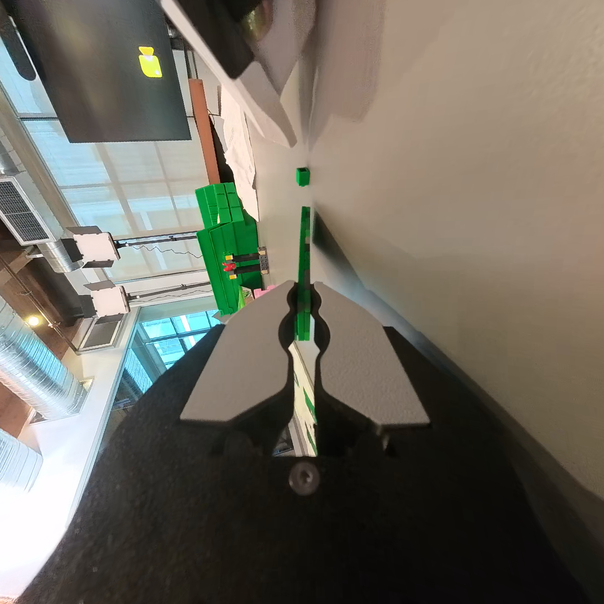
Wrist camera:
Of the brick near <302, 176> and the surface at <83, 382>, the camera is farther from the surface at <83, 382>.
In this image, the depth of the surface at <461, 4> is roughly 2.4 inches.
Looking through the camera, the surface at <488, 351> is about 2.8 inches away.
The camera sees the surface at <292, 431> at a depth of 24.0 inches.
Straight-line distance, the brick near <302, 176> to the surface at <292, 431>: 23.1 inches.
